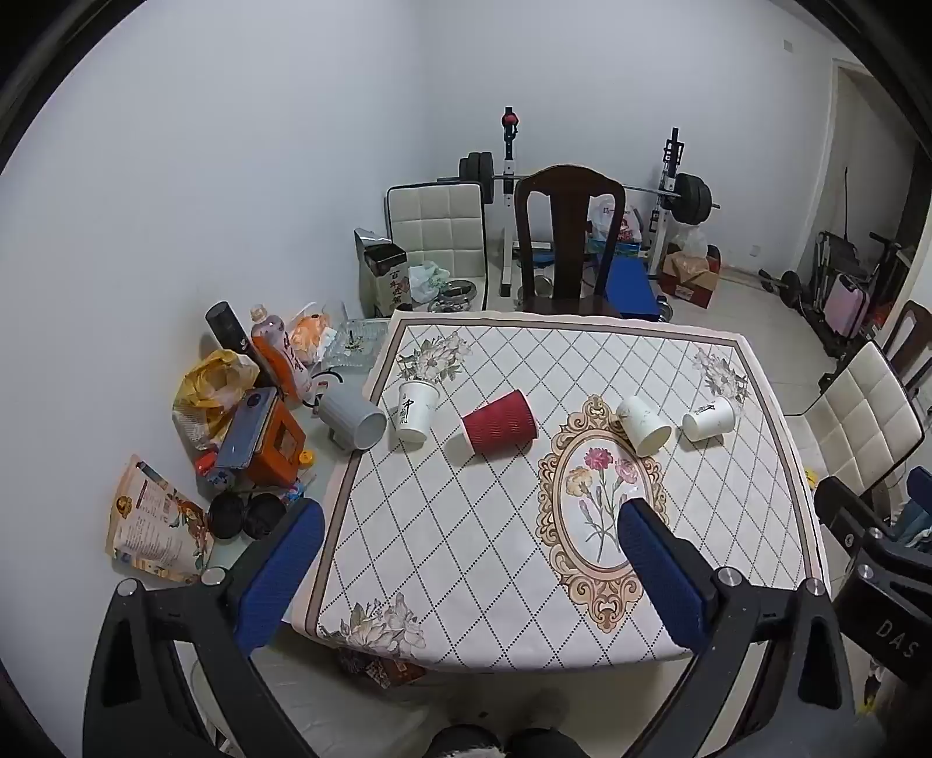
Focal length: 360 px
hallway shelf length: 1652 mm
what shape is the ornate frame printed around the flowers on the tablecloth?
oval

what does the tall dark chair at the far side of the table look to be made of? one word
wood

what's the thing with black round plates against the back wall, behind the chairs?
a barbell on a rack

What is the length of the white paper cup seen at <415, 411> at its widest or tallest, whichever is longer?
104 mm

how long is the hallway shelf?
1652 mm

